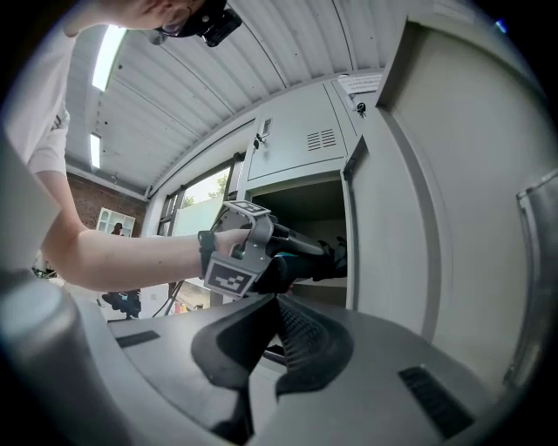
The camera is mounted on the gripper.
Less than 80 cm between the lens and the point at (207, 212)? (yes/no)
No
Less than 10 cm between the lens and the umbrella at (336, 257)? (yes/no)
No
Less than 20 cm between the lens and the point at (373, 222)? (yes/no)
Yes
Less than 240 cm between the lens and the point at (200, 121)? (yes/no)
Yes
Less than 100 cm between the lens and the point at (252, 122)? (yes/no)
No
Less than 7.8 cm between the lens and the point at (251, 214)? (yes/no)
No
